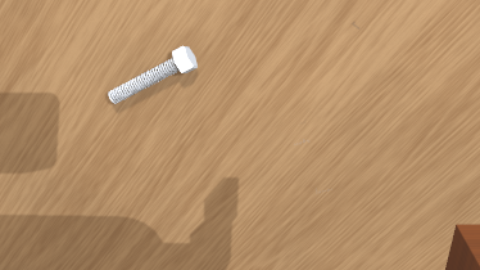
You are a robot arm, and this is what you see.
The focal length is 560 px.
Operator: How far are you from the bolt? Measure from the fingertips. Roughly is fine.
Robot: approximately 4 in
Operator: How much more forward travel do the fingers need to be level with point (18, 97)? Roughly is fine.
Robot: approximately 5 in
Operator: How far laterally do the gripper fingers have to travel to be aligned with point (18, 97)? Roughly is fine.
Robot: left 3 in
